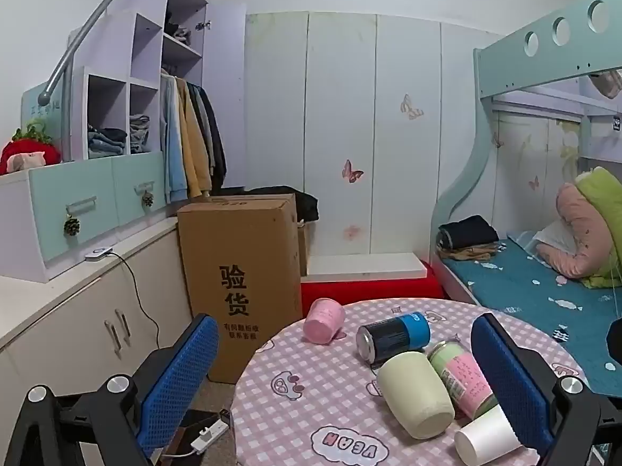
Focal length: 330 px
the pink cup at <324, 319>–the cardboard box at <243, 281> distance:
0.758 m
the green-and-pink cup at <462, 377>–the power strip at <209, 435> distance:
1.104 m
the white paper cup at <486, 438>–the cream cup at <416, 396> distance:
0.101 m
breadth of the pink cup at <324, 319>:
0.067 m
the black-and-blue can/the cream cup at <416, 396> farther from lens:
the black-and-blue can
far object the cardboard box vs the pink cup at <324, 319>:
the cardboard box
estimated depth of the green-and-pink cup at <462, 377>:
0.374 m
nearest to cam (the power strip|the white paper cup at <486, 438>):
the white paper cup
